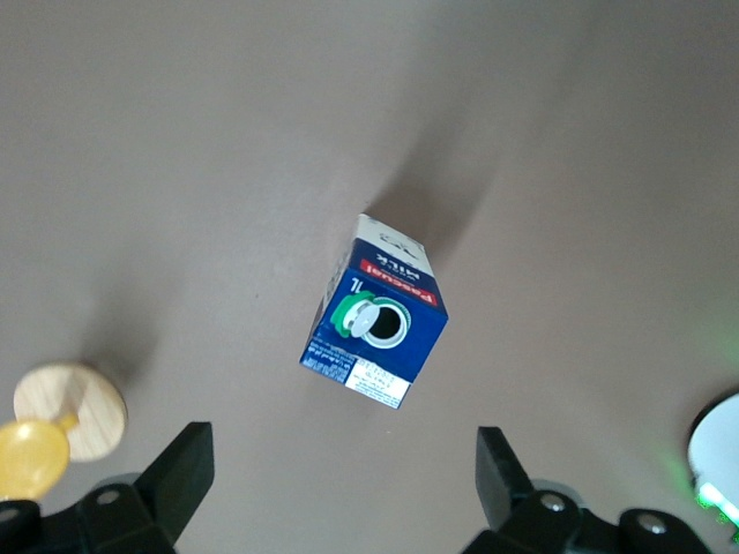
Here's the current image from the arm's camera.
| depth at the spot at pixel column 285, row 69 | 41.6 cm |
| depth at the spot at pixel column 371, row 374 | 29.5 cm |
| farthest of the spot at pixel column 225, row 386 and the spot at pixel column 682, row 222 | the spot at pixel column 225, row 386 |
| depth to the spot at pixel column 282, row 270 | 48.1 cm |
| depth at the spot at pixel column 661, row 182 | 44.2 cm |
